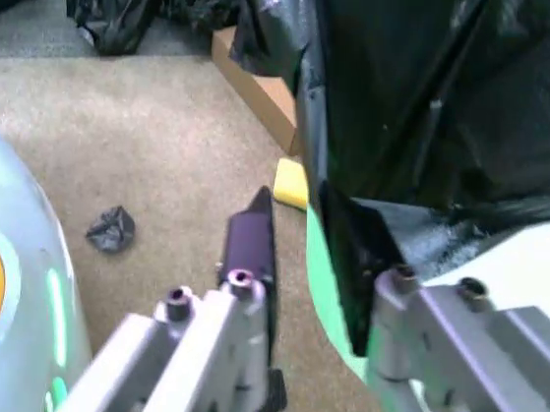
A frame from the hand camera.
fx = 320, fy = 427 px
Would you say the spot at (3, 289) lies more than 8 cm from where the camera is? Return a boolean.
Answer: true
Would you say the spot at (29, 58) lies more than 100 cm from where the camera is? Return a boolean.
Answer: false
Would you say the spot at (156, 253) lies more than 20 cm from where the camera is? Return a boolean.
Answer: true
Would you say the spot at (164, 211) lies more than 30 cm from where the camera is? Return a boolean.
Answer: true
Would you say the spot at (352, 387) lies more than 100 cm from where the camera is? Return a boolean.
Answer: false
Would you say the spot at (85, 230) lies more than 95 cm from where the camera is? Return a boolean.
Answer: false
